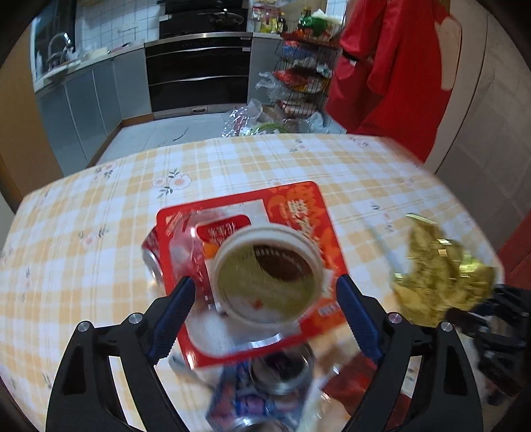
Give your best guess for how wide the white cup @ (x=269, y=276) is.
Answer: Around 7.9 centimeters.
